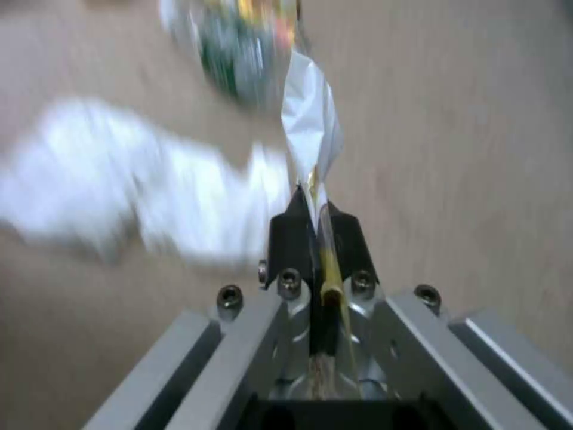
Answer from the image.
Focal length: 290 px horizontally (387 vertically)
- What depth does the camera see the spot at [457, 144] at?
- Estimated at 10in.
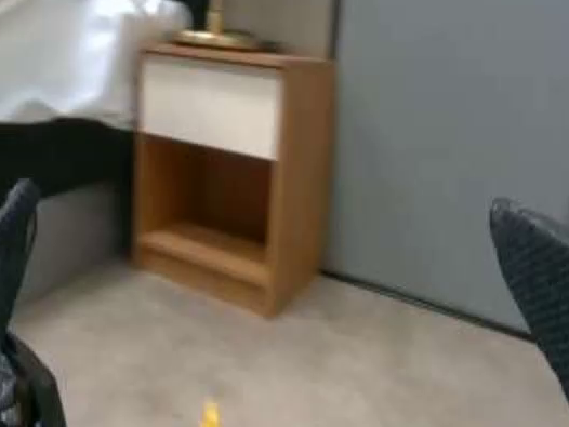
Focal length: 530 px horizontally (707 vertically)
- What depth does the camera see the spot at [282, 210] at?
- Estimated at 46in.
